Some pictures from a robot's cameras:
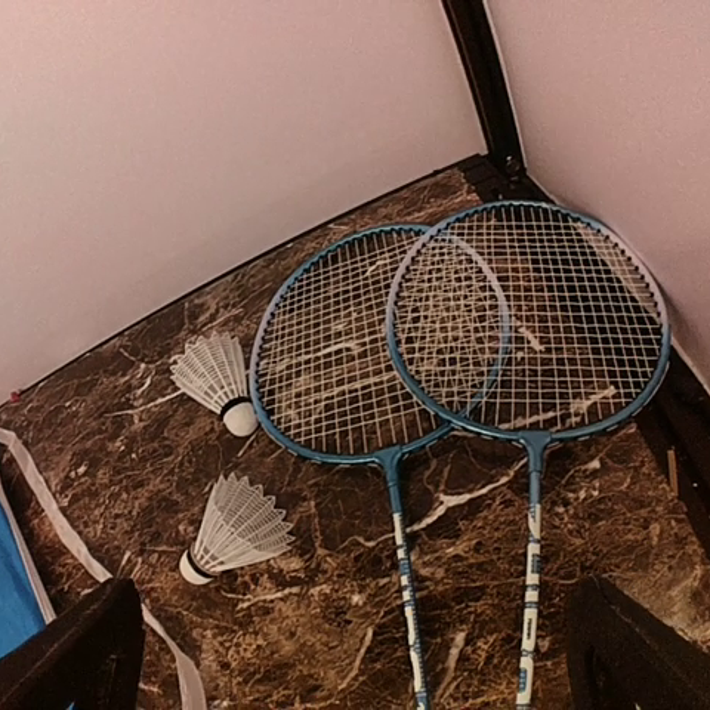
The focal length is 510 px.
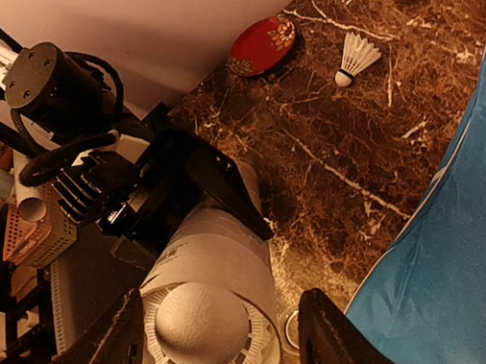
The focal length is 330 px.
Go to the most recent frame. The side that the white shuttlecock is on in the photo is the right.
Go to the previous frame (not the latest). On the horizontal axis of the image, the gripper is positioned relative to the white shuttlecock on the right.
